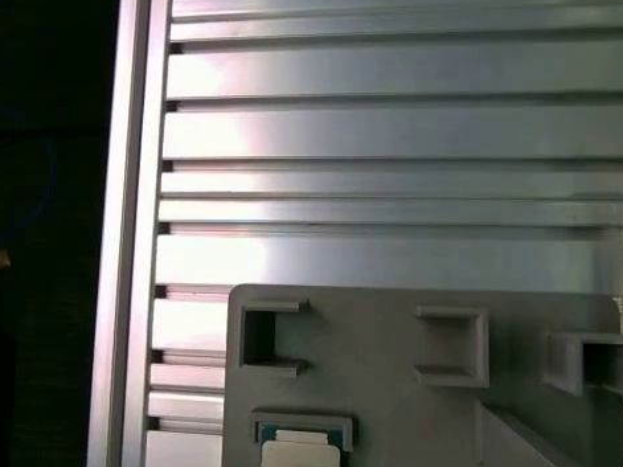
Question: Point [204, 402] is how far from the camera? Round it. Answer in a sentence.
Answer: Point [204, 402] sits about 31 centimeters away.

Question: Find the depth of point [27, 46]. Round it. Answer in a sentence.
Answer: Point [27, 46] sits about 124 centimeters away.

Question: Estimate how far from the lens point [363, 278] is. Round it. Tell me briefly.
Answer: Roughly 31 centimeters.

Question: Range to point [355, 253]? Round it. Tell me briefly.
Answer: About 31 centimeters.

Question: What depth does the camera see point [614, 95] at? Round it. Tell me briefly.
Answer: Looks like 31 centimeters.

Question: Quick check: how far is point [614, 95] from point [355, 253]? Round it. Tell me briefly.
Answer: Best guess: 18 centimeters.

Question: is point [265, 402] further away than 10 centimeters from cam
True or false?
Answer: true

